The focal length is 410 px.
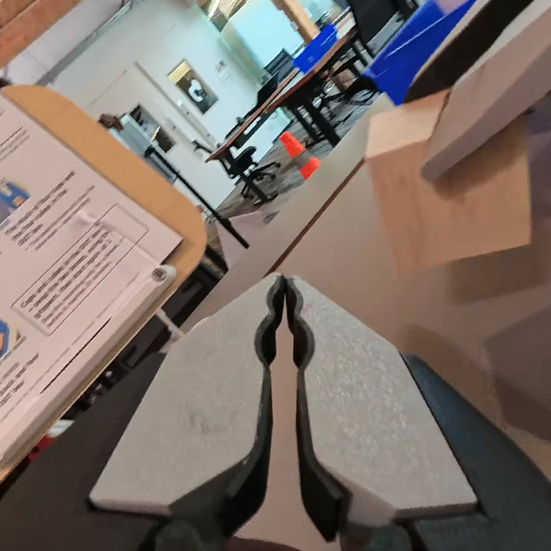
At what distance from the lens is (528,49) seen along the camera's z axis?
0.112 meters

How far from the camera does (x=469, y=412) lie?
0.077m

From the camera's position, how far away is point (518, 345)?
0.620ft

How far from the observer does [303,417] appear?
0.077 m

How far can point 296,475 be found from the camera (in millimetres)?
228

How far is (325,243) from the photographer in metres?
0.456

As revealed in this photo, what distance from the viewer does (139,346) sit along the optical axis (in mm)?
1525
